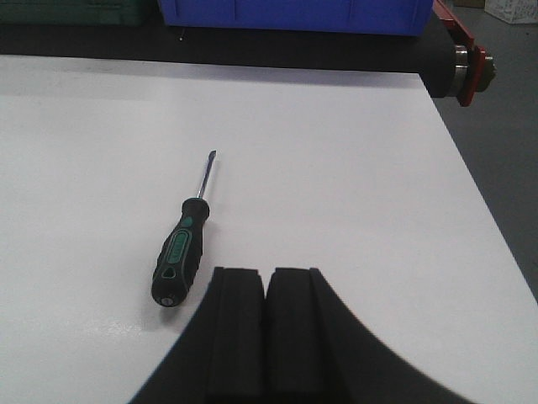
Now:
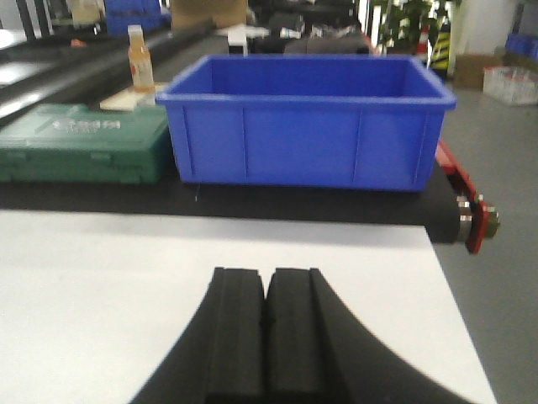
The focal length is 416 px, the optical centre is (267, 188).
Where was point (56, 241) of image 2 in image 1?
[33, 76]
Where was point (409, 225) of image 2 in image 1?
[404, 72]
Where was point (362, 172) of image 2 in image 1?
[359, 14]
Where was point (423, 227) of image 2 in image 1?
[418, 75]
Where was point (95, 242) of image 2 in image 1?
[74, 79]
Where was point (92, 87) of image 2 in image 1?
out of view
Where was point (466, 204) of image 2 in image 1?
[464, 52]
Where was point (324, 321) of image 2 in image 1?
on the gripper
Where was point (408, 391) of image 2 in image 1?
on the gripper
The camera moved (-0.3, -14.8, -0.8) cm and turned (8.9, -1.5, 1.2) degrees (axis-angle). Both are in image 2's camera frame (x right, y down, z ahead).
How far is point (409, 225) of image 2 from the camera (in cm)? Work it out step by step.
In image 1: (404, 72)
Lens distortion: small
Without the rotation = (404, 72) rotated by (-8.9, 1.5, -1.2) degrees = (410, 136)
Disparity in y = 136 - 225 = -89 px
Pixels from centre = 136 - 188 = -52 px
Depth = (focal length * move down - pixels from centre * move ahead) / disparity = (416 * (-14.8) - (-52) * (-0.8)) / (-89) = (-6156.8 - 41.6) / (-89) = -6198.4 / (-89) = 69.6 cm
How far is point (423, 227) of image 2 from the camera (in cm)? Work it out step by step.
In image 1: (418, 75)
Lens distortion: small
Without the rotation = (418, 75) rotated by (-8.9, 1.5, -1.2) degrees = (424, 138)
Disparity in y = 138 - 227 = -89 px
Pixels from centre = 138 - 188 = -50 px
Depth = (focal length * move down - pixels from centre * move ahead) / disparity = (416 * (-14.8) - (-50) * (-0.8)) / (-89) = (-6156.8 - 40) / (-89) = -6196.8 / (-89) = 69.6 cm
